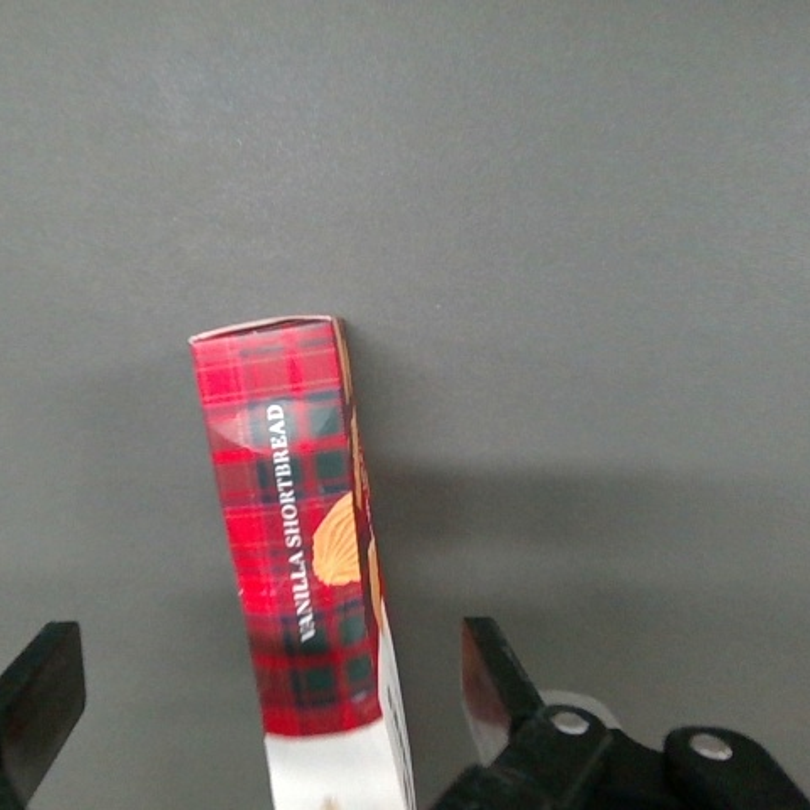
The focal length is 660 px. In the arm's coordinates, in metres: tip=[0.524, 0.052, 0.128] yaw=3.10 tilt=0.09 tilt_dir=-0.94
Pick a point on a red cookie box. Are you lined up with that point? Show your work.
Red cookie box: at (296, 542)
Going straight down, the gripper lands at: (277, 586)
Error right in the picture ≈ 0.005 m
Error up in the picture ≈ 0.013 m
Picture right, in the arm's axes = (cos(yaw), sin(yaw)) = (cos(3.10), sin(3.10)) = (-0.999, 0.042)
Picture up, in the arm's axes = (-sin(yaw), cos(yaw)) = (-0.042, -0.999)
Move = error right × picture right + error up × picture up = 0.005 × (-0.999, 0.042) + 0.013 × (-0.042, -0.999) = (-0.006, -0.013) m
Goal = tip + move = (0.524, 0.052) + (-0.006, -0.013) = (0.518, 0.039) m
Length of the move = √((-0.006)² + (-0.013)²) = 0.014 m
Lined up (within 0.02 m)? 0.014 < 0.02, so yes
